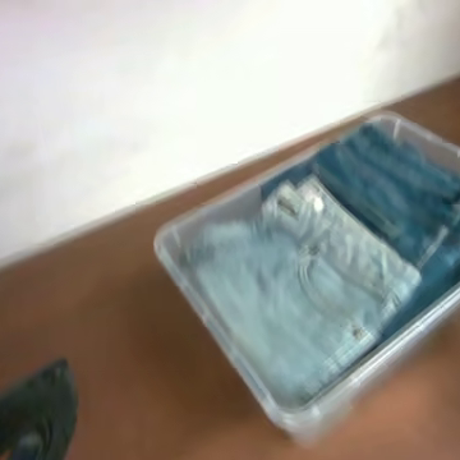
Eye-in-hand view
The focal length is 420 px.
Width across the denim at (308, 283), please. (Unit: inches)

7.3 in

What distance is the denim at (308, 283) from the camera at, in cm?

43.7 cm

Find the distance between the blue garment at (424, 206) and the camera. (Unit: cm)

48.4 cm

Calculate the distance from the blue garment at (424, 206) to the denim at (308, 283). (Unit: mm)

169 mm

